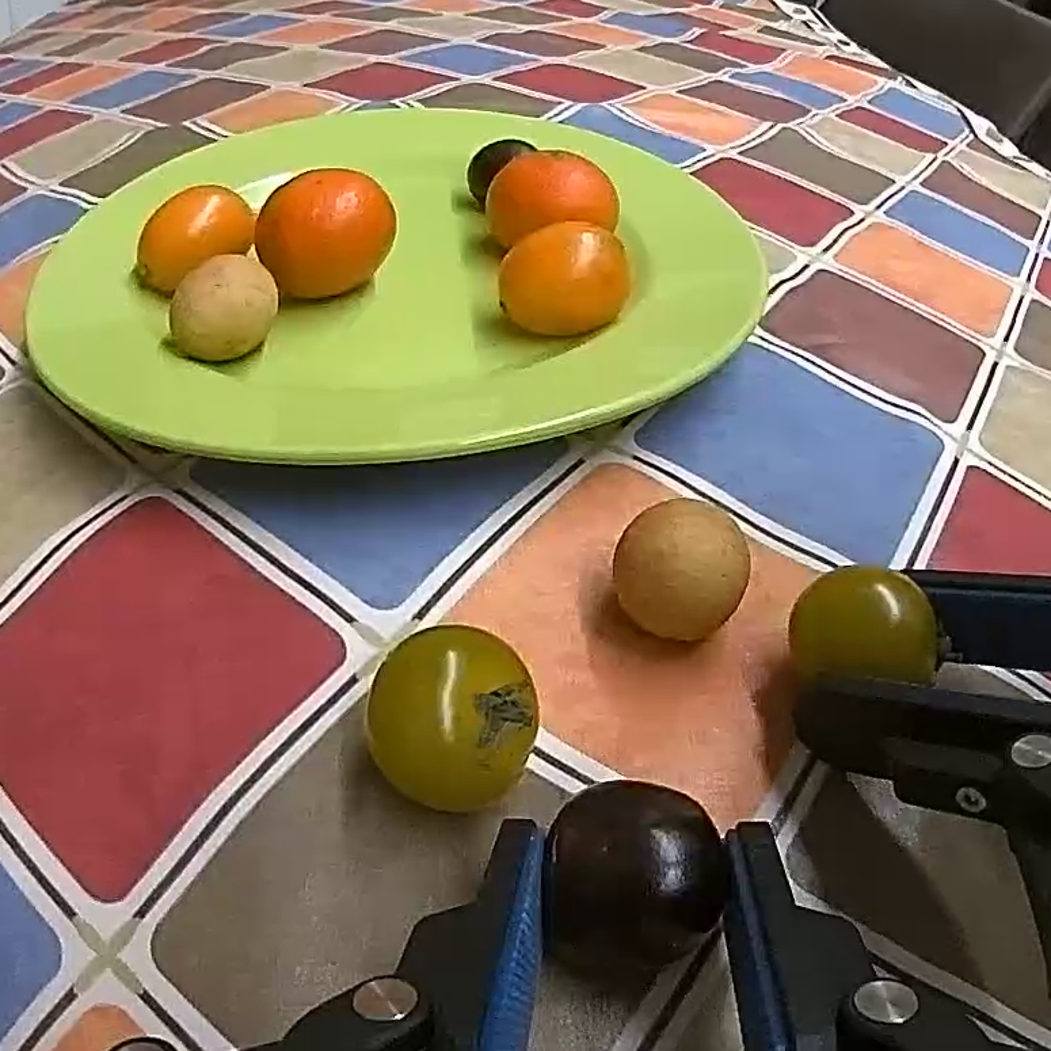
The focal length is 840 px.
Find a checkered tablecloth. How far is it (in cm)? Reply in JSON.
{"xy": [102, 690], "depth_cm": 13.3}
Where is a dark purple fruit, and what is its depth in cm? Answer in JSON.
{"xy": [638, 880], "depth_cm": 10.9}
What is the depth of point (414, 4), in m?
0.52
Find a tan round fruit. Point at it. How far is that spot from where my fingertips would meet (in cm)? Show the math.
Where the fingertips would meet: pixel (633, 853), depth ≈ 13.1 cm
Tan round fruit: pixel (681, 571), depth ≈ 14.8 cm
Ahead = object depth - fingertip depth = 14.8 - 13.1 = 1.7 cm
Right of the fingertips ≈ 0.9 cm
Down from the fingertips ≈ -4.6 cm
Straight-line distance = √(ahead² + right² + down²) = √(1.7² + 0.9² + (-4.6)²) = 5.0 cm
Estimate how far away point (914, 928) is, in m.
0.13
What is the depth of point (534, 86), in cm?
38.0
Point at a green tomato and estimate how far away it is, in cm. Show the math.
Location: (450, 718)
Opposite edges: (422, 806), (480, 629)
Size in the image = √((480 - 422)² + (806 - 629)²) = 186 px
True size ≈ 2.8 cm
Distance from the camera = focal length · true size / size in the image = 840 · 2.8 / 186 = 12.6 cm
